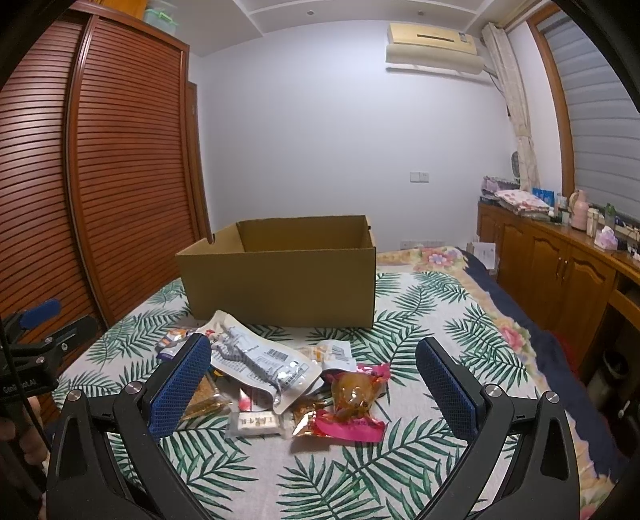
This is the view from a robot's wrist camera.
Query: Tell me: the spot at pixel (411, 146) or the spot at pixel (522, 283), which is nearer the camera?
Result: spot at pixel (522, 283)
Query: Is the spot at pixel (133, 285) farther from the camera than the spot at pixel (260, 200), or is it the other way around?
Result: spot at pixel (260, 200)
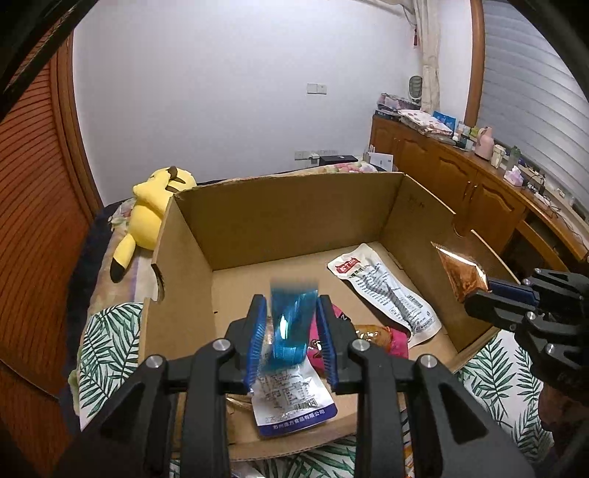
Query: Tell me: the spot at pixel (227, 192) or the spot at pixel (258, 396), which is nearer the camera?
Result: spot at pixel (258, 396)
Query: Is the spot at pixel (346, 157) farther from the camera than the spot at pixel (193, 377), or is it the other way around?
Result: spot at pixel (346, 157)
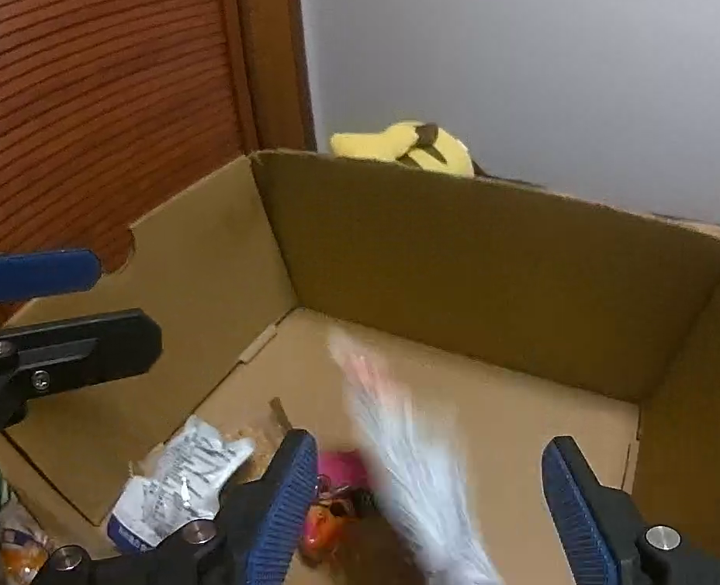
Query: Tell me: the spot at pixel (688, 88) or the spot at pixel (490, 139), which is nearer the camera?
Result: spot at pixel (688, 88)
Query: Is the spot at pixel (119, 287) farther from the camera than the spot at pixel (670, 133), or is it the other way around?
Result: spot at pixel (670, 133)
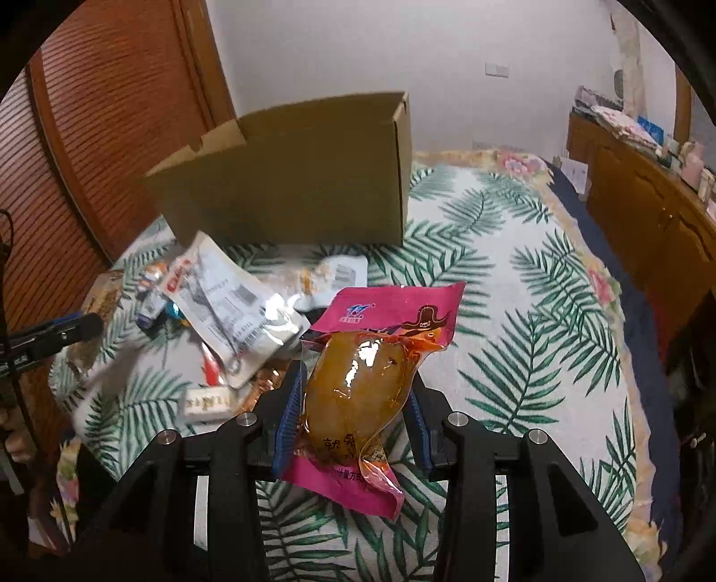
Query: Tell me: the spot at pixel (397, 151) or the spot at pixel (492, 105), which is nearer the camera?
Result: spot at pixel (397, 151)
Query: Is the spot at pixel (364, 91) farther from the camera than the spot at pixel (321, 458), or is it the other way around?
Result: spot at pixel (364, 91)
